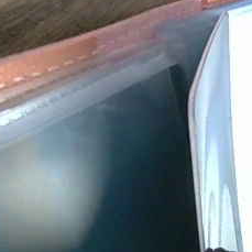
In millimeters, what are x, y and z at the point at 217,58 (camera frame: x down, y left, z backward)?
(-16, -22, -102)

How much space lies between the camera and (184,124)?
10.1 centimetres

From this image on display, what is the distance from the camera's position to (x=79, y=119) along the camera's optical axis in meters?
0.08

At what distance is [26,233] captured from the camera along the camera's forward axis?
0.07 meters

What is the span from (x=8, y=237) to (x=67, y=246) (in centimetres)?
1.3

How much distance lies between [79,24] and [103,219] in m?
0.04

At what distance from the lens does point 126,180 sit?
0.296 ft

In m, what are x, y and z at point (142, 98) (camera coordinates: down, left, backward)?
(-0.006, -0.004, -0.089)

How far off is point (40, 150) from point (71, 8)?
0.03 meters

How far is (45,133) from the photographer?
2.86 inches

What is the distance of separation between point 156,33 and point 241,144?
0.05m

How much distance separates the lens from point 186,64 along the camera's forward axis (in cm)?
9.7

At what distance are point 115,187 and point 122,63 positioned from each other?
0.081ft

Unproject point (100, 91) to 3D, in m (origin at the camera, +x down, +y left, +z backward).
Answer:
(-0.006, 0.004, -0.080)

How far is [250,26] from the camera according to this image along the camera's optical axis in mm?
115

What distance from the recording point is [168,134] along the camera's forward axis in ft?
0.32

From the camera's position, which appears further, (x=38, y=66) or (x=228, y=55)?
(x=228, y=55)

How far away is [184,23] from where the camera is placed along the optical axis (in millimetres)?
96
